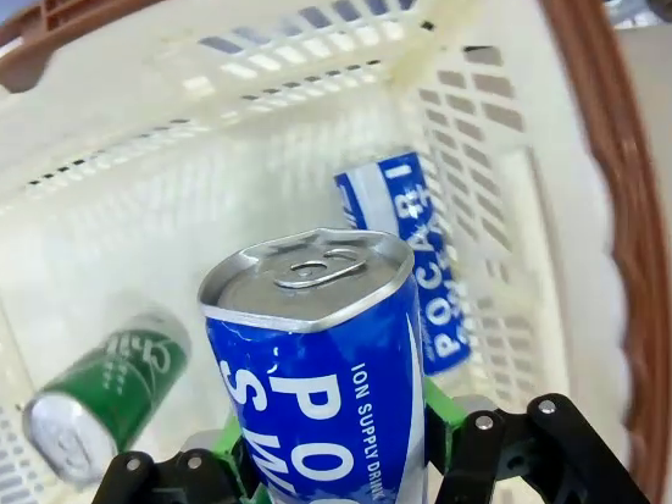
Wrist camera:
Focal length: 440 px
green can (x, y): x=110, y=392
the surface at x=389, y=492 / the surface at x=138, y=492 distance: 2.6 inches.
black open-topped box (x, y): No black open-topped box visible.
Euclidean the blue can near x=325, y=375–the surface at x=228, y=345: 0.9 inches.
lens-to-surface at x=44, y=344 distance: 11.2 inches.
